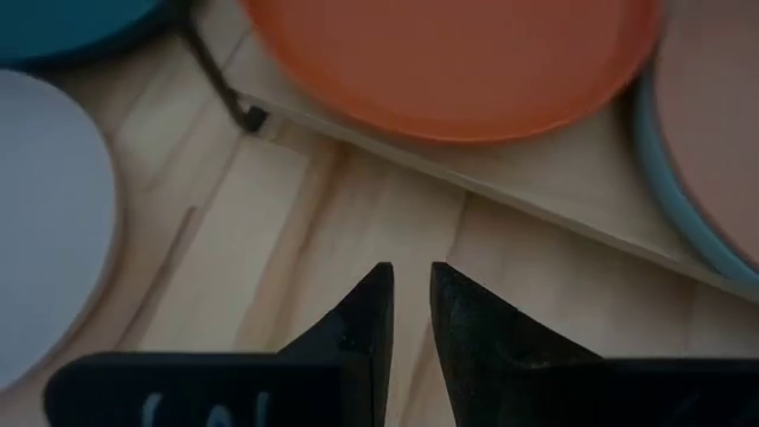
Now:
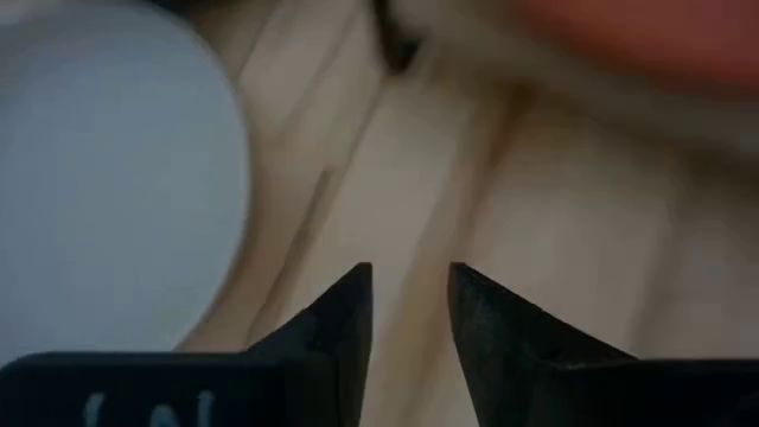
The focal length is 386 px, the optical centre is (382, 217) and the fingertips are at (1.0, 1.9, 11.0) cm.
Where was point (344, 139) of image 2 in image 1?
[207, 183]
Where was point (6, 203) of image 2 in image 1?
out of view
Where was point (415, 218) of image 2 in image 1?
[263, 244]
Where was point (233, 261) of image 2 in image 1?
[97, 292]
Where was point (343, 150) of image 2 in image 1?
[205, 191]
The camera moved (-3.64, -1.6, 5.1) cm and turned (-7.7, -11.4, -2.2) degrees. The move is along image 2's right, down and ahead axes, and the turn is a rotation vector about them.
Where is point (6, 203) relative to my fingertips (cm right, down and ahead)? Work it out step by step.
Same point in image 1: out of view, so can't triangulate
Depth by eye ~ 18.9 cm
Right of the camera ~ -18.7 cm
Down from the camera ~ -0.7 cm
Offset = (right, down, depth) - fingertips = (-18.7, -0.7, 18.9) - (1.0, 1.9, 11.0) = (-19.7, -2.6, 7.9) cm
Between the fingers? no
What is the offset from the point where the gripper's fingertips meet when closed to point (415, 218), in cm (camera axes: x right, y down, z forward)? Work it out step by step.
Same point in image 1: (263, 244)
Lens distortion: small
With the camera's turn undone = (263, 244) rotated by (7.7, 11.4, 2.2) degrees = (343, 189)
Disparity in x = 343 - 415 = -72 px
Pixels from centre = 343 - 382 = -39 px
Depth = (focal length * move right - pixels from centre * move ahead) / disparity = (386 * (-3.64) - (-39) * 5.1) / (-72) = (-1405.04 - (-198.9)) / (-72) = -1206.14 / (-72) = 16.8 cm
Right of the camera = (x - centre x) * depth / focal length = (415 - 382) * 16.8 / 386 = 1.4 cm
Down from the camera = (y - centre y) * depth / focal length = (218 - 217) * 16.8 / 386 = 0.0 cm
Offset = (right, down, depth) - fingertips = (1.4, 0.0, 16.8) - (1.0, 1.9, 11.0) = (0.4, -1.9, 5.8) cm
Between the fingers? no
